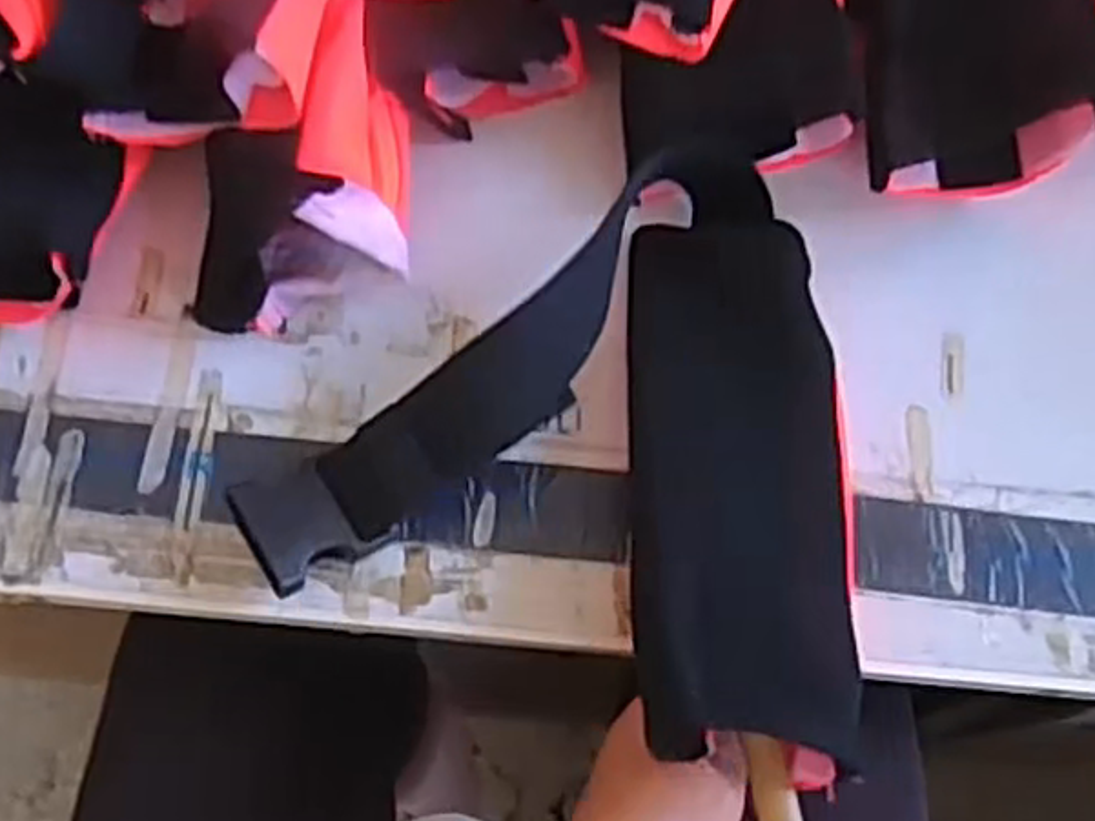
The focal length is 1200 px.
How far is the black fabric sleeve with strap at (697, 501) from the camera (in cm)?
46.7
